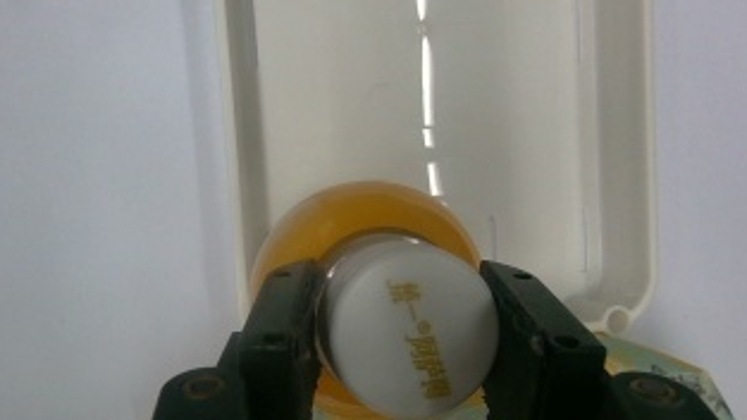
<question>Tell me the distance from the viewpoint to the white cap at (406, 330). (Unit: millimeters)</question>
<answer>89</answer>
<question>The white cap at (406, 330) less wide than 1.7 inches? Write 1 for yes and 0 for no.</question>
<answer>1</answer>
